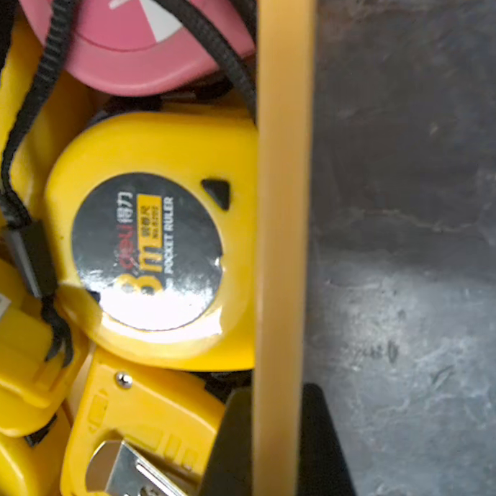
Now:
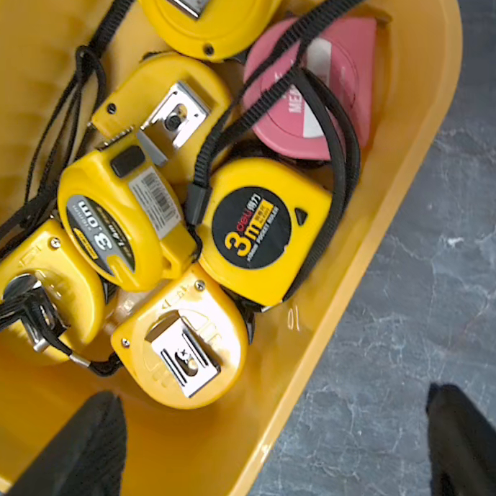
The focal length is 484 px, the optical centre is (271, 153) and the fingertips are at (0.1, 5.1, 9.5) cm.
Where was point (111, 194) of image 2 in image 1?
out of view
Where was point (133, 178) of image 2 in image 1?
out of view
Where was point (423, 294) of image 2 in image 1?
[488, 290]
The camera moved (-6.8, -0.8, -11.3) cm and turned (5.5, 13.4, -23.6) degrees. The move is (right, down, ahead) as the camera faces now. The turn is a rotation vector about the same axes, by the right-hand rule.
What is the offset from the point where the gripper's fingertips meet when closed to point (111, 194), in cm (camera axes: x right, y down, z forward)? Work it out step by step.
Match in image 1: out of view, so can't triangulate
Depth by eye ≈ 18.9 cm
Right of the camera = (x − centre x) × depth ÷ focal length = (111 − 271) × 18.9 ÷ 484 = -6.2 cm
Down from the camera = (y − centre y) × depth ÷ focal length = (194 − 153) × 18.9 ÷ 484 = 1.6 cm
From the fingertips = (right, down, depth) − fingertips = (-6.2, 1.6, 18.9) − (0.1, 5.1, 9.5) = (-6.3, -3.5, 9.4) cm
If I closed now, would that point be between the fingertips? no
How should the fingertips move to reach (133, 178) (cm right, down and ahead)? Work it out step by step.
Match in image 1: out of view, so can't triangulate
Depth by eye ≈ 19.1 cm
Right of the camera = (x − centre x) × depth ÷ focal length = (133 − 271) × 19.1 ÷ 484 = -5.4 cm
Down from the camera = (y − centre y) × depth ÷ focal length = (178 − 153) × 19.1 ÷ 484 = 1.0 cm
From the fingertips = (right, down, depth) − fingertips = (-5.4, 1.0, 19.1) − (0.1, 5.1, 9.5) = (-5.5, -4.1, 9.6) cm
If I closed now, would that point be between the fingertips? no
